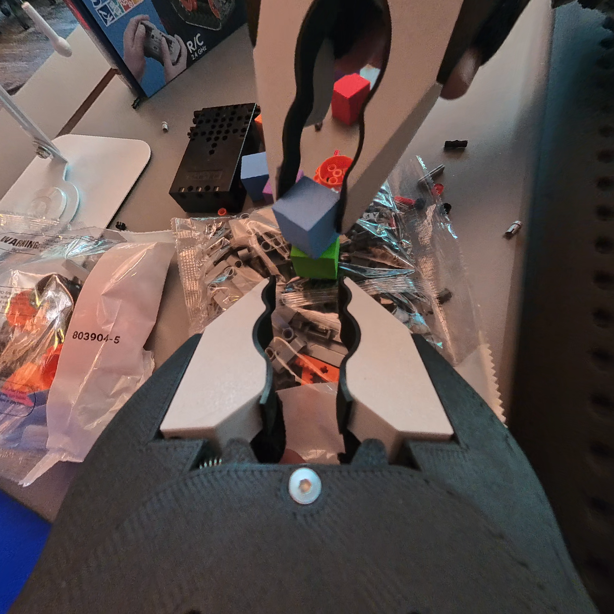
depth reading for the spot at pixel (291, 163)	12 cm
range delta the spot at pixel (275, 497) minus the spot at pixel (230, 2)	-26 cm
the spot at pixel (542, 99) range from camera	21 cm
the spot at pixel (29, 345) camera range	19 cm
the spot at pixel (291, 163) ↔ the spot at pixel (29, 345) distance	23 cm
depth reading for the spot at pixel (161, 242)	20 cm
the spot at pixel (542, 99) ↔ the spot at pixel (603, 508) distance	28 cm
